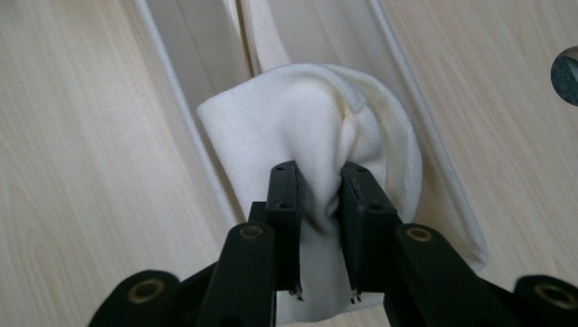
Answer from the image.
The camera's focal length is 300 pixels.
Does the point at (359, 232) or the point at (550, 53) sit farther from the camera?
The point at (550, 53).
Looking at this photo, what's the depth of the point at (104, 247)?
9.0 inches.
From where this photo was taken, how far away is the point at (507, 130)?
9.2 inches.
